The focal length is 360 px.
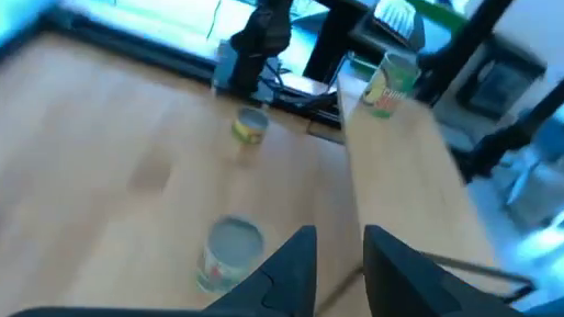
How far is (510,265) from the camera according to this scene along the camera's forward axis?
6.194ft

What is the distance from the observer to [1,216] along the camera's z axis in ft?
1.365

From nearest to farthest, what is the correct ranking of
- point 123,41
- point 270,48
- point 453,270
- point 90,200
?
point 453,270
point 90,200
point 270,48
point 123,41

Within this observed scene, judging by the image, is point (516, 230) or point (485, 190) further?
point (485, 190)

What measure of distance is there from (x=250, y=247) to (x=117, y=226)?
0.584 feet

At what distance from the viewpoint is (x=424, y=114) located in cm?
64.0

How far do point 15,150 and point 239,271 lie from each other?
342 mm

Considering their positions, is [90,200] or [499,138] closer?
[90,200]

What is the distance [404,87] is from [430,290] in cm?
52.8

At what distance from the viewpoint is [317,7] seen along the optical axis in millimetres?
1138

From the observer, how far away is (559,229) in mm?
2348

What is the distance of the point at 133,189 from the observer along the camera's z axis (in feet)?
1.642

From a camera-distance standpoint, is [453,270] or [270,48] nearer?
[453,270]

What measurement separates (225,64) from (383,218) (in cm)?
49.0

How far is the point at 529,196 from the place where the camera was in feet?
7.693

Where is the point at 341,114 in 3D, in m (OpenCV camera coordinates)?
(0.094, -0.068, 0.555)

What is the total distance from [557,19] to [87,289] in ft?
9.072

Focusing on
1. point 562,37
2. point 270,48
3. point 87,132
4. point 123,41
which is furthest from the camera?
point 562,37

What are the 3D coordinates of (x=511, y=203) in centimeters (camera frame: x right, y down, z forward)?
(162.4, 31.6, 238.0)

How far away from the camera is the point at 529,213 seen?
7.797ft

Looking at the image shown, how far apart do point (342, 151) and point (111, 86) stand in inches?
17.57

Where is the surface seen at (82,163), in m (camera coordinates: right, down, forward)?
(-0.272, 0.008, 0.504)

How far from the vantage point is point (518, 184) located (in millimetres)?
2359
